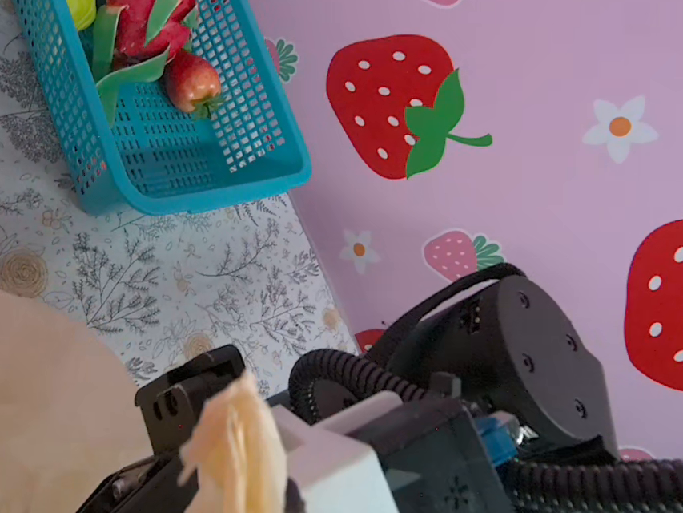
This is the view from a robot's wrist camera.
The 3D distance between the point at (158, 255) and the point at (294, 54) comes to 0.362m.
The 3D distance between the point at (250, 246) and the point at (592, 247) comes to 0.381m.
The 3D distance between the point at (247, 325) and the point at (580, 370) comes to 0.413m.
